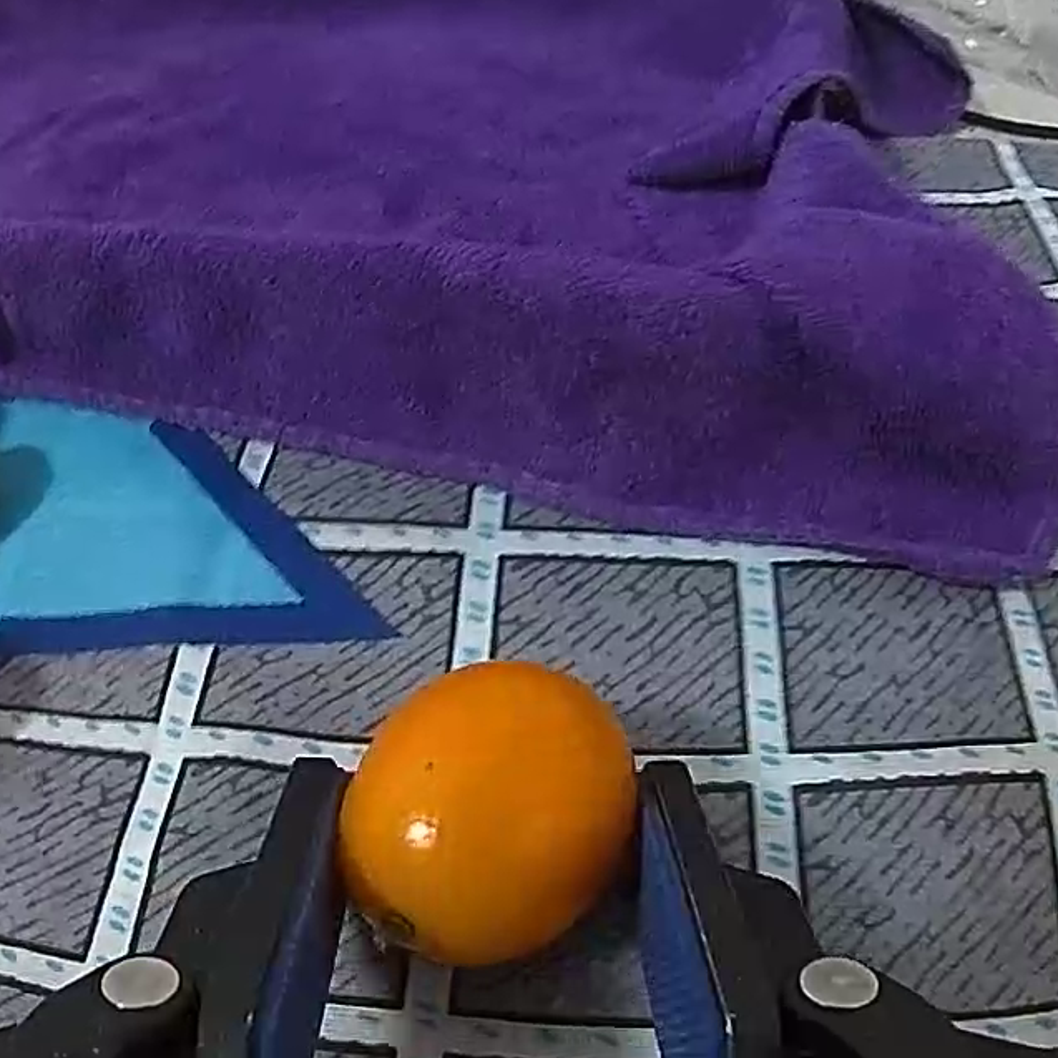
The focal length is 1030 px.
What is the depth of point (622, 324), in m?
0.15
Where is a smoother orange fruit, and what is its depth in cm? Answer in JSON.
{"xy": [490, 796], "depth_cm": 9.9}
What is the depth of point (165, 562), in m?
0.17
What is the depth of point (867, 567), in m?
0.15
